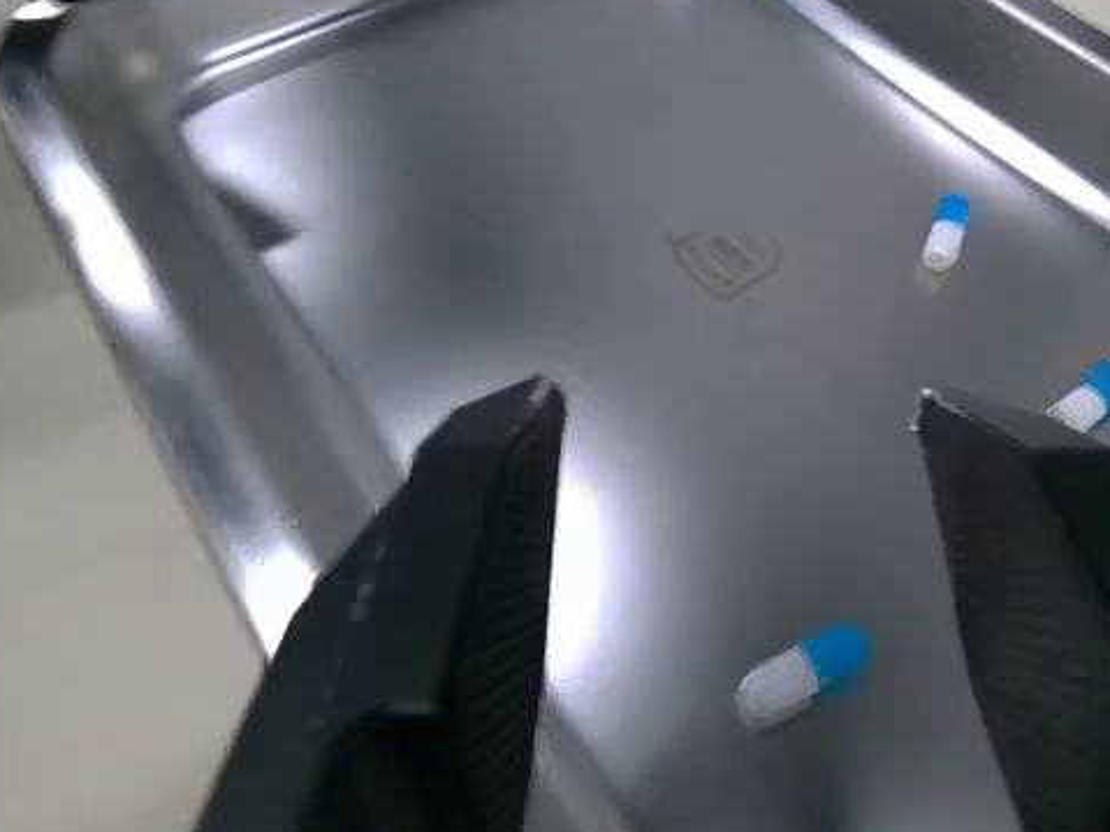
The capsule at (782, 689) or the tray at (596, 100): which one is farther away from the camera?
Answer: The tray
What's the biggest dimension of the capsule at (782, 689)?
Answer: 2.3 cm
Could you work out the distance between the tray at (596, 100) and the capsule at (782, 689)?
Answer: 15.4 cm
